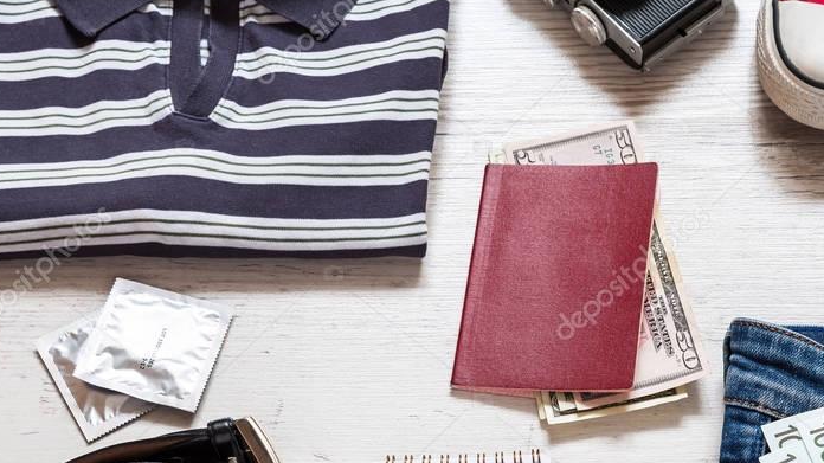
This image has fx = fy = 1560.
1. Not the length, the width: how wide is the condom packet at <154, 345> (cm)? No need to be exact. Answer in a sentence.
The real-world width of the condom packet at <154, 345> is close to 6 cm.
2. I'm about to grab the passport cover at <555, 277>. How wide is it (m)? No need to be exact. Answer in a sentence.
The span of the passport cover at <555, 277> from edge to edge is 0.09 m.
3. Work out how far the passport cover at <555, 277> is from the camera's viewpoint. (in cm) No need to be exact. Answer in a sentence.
Along the camera's viewing axis, the passport cover at <555, 277> is 81 cm out.
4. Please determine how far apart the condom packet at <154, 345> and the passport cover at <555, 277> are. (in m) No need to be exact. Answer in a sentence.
The distance of the condom packet at <154, 345> from the passport cover at <555, 277> is about 0.21 m.
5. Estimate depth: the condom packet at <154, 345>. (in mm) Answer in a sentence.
The condom packet at <154, 345> appears at a camera distance of 792 mm.
